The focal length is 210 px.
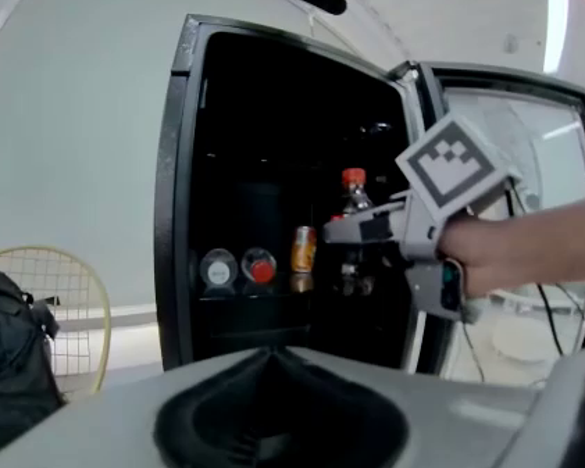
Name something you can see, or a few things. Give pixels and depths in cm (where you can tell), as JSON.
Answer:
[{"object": "wire chair", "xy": [75, 288]}, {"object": "open fridge", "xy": [177, 199], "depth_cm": 18.4}]

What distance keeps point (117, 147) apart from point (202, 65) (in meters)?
0.635

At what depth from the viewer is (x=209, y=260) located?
292 millimetres

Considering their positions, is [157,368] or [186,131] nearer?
[186,131]

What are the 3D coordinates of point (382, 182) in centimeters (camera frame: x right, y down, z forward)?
(16.6, -9.4, 37.1)

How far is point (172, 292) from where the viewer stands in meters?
0.181

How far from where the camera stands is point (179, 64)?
18.0 centimetres

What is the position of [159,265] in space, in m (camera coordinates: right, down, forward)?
(-0.130, 0.031, 0.177)

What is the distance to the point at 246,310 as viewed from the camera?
18.80 inches

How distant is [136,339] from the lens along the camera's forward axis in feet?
1.754

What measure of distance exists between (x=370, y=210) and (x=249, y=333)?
0.422 meters

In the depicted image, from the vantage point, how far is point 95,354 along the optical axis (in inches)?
15.65

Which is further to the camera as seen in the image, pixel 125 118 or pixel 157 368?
pixel 125 118

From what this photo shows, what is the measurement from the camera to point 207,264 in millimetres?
284

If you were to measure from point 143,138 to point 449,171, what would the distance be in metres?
0.864

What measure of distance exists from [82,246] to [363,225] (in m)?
0.809

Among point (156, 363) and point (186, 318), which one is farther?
point (156, 363)

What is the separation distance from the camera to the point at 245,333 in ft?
1.530
